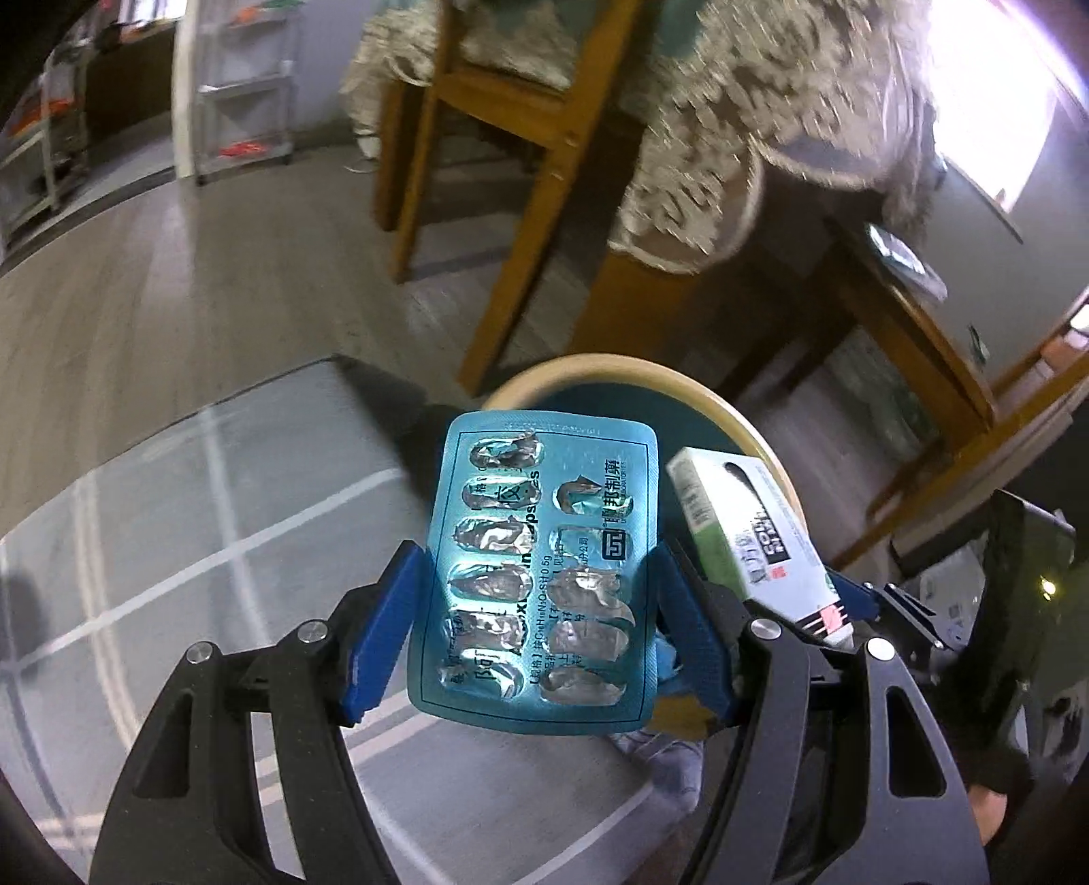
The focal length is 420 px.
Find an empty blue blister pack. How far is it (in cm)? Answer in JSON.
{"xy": [538, 572], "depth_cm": 11.0}
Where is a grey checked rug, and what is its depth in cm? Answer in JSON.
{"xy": [205, 544], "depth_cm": 18.3}
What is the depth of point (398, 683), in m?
0.180
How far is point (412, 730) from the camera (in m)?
0.168
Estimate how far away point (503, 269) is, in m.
0.466
